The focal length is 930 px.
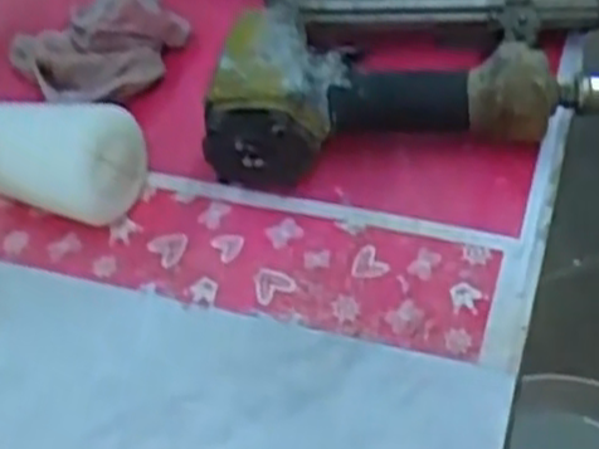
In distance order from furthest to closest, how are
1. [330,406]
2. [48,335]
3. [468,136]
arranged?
[468,136] → [48,335] → [330,406]

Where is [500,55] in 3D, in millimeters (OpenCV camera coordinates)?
(113, -95, 518)

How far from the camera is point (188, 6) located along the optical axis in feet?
2.119

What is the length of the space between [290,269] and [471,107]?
0.138m

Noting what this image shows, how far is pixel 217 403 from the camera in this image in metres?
0.438

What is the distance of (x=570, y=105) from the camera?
52.1 cm

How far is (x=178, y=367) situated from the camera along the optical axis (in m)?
0.455

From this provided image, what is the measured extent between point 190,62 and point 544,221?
26.8 cm

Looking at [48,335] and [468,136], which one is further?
[468,136]

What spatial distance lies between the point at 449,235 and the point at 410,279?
38mm

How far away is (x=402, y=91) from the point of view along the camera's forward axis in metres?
0.529

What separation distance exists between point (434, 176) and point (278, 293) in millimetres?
112

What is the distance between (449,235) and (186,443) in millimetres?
181

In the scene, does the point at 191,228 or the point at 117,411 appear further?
the point at 191,228

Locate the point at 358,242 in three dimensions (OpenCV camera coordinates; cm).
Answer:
(3.2, 1.0, 50.2)

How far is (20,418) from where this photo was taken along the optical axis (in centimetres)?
44.9

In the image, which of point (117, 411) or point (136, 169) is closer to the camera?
point (117, 411)

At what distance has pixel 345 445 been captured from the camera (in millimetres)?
425

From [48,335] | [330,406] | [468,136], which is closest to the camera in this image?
[330,406]

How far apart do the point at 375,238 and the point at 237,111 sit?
101 mm

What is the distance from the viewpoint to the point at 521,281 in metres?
0.476

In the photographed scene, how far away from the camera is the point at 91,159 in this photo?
501 millimetres

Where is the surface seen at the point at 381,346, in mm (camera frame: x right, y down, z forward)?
(41, 60, 456)
